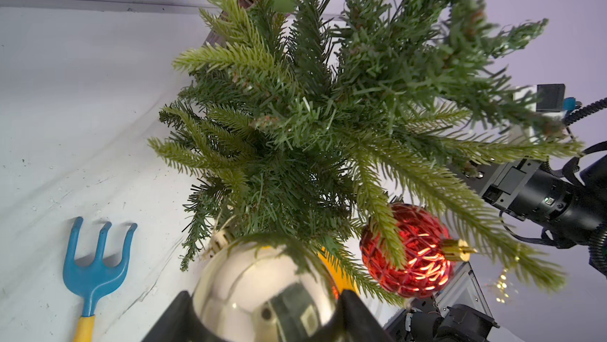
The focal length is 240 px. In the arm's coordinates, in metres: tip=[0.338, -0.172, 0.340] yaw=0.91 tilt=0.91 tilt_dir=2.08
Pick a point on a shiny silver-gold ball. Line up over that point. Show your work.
Shiny silver-gold ball: at (258, 275)
Going straight down, the gripper lands at: (269, 304)
Gap right in the image ≈ -0.015 m
Gap up in the image ≈ 0.011 m
Image right, in the arm's axes = (cos(yaw), sin(yaw)) = (cos(0.91), sin(0.91)) = (0.614, 0.790)
Image up, in the arm's axes = (-sin(yaw), cos(yaw)) = (-0.790, 0.614)
Move = gap right × image right + gap up × image up = -0.015 × (0.614, 0.790) + 0.011 × (-0.790, 0.614) = (-0.018, -0.005) m
Goal = tip + move = (0.338, -0.172) + (-0.018, -0.005) = (0.320, -0.177) m
Length of the move = √((-0.018)² + (-0.005)²) = 0.019 m
Lined up to begin with (within 0.02 m)? 0.019 < 0.02, so yes
